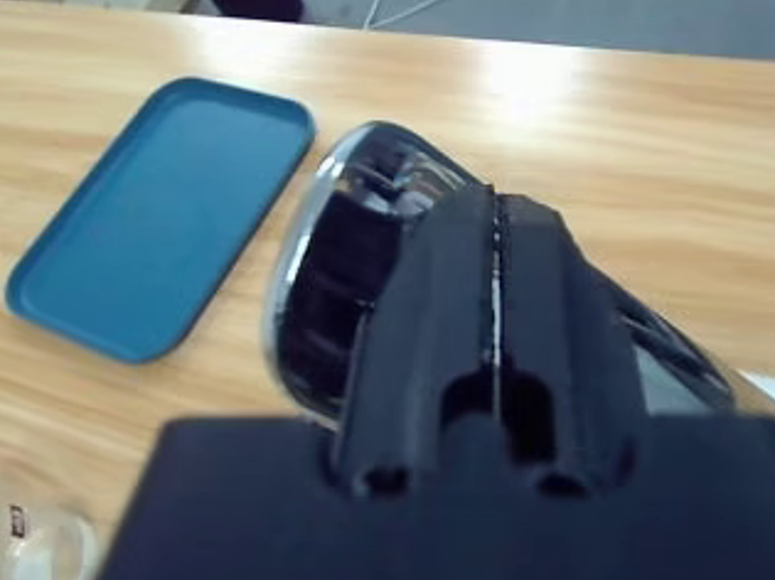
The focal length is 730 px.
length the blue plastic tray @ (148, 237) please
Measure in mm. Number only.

233

